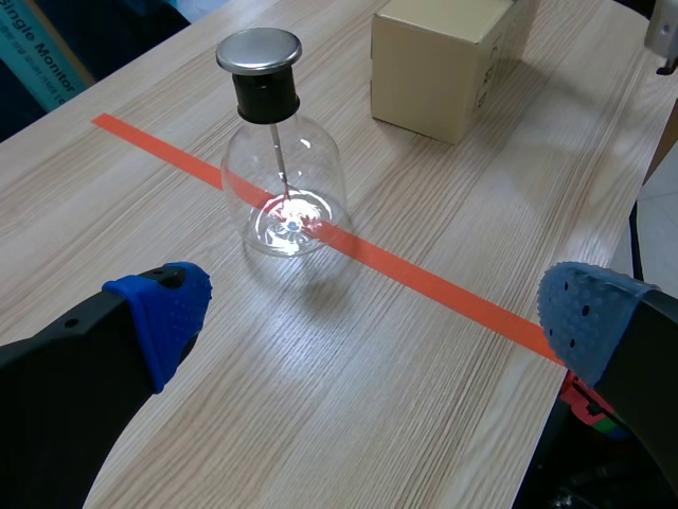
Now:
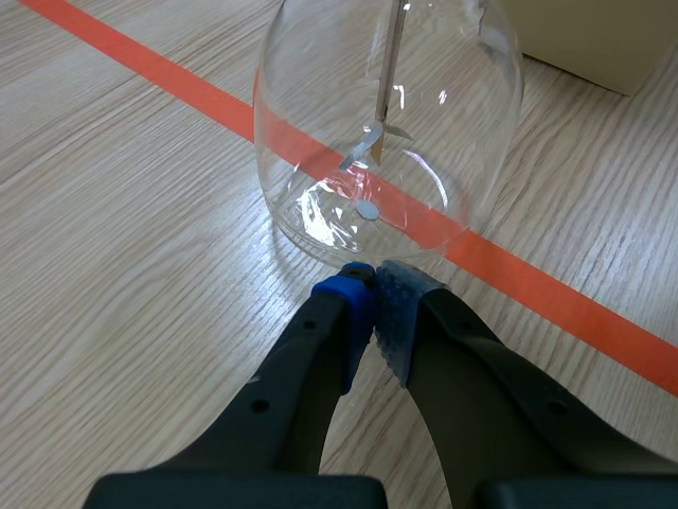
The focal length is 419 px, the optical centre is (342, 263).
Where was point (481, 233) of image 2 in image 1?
[352, 233]
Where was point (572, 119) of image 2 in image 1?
[416, 163]
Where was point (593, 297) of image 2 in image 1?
[408, 260]
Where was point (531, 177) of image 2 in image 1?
[385, 200]
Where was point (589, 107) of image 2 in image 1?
[429, 154]
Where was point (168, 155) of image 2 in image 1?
[187, 207]
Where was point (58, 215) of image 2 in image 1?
[133, 244]
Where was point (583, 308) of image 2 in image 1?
[401, 265]
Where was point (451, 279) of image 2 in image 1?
[333, 257]
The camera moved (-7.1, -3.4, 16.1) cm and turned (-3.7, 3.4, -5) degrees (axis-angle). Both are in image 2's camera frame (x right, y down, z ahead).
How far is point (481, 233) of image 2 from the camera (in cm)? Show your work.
Match in image 1: (352, 233)
Lens distortion: small
Corrected for the turn = (352, 233) rotated by (3.7, -3.4, 5) degrees = (331, 206)
Disparity in x = 331 - 481 = -150 px
Pixels from centre = 331 - 342 = -11 px
Depth = (focal length * move right - pixels from centre * move ahead) / disparity = (419 * (-7.1) - (-11) * 16.1) / (-150) = (-2974.9 - (-177.1)) / (-150) = -2797.8 / (-150) = 18.7 cm
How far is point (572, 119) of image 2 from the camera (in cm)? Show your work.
Match in image 1: (416, 163)
Lens distortion: small
Corrected for the turn = (416, 163) rotated by (3.7, -3.4, 5) degrees = (401, 141)
Disparity in x = 401 - 572 = -171 px
Pixels from centre = 401 - 342 = 59 px
Depth = (focal length * move right - pixels from centre * move ahead) / disparity = (419 * (-7.1) - 59 * 16.1) / (-171) = (-2974.9 - 949.9) / (-171) = -3924.8 / (-171) = 23.0 cm
